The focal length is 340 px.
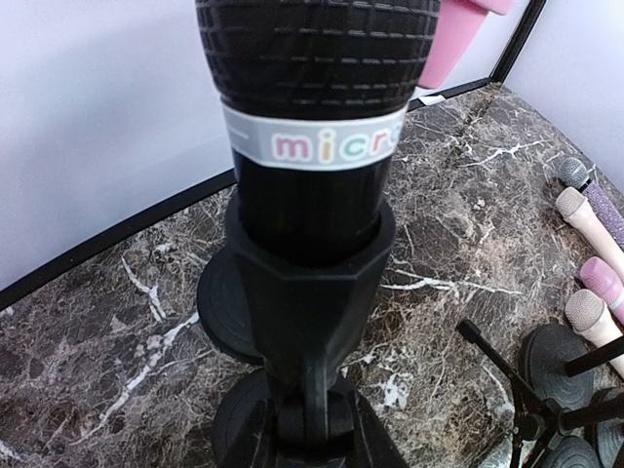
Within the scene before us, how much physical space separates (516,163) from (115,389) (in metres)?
0.580

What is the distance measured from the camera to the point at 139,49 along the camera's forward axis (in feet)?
0.619

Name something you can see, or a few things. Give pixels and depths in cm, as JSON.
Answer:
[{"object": "black clip", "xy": [310, 293], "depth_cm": 6.6}, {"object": "black microphone", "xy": [317, 88], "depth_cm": 4.3}]

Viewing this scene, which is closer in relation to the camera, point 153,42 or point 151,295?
point 153,42

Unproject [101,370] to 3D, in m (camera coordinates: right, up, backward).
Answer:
(-0.154, -0.103, -0.209)

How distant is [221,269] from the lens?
10.15 inches

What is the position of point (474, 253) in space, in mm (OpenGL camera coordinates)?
(184, -19, -329)

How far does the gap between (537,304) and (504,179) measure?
0.192 m

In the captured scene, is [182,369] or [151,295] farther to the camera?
[151,295]

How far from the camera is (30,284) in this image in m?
0.237

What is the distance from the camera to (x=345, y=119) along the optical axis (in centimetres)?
4.7

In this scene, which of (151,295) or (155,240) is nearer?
(151,295)

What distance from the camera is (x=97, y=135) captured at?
0.215 m

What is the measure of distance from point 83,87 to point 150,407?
0.231 metres

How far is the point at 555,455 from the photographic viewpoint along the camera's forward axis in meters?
0.165

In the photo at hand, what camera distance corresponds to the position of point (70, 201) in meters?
0.237

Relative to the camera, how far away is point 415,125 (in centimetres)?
44.4

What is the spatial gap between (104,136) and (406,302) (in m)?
0.287
